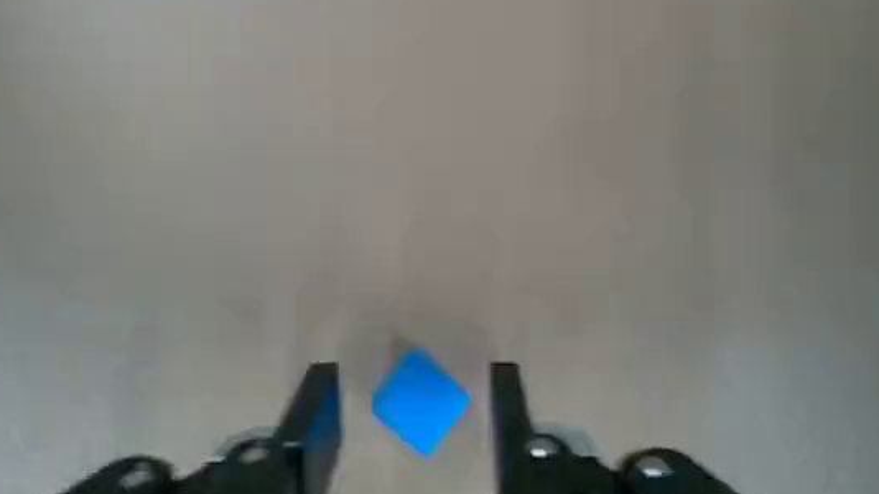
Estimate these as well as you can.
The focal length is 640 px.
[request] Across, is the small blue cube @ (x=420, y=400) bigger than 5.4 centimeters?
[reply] No.
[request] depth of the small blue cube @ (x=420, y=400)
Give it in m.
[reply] Its depth is about 0.189 meters.
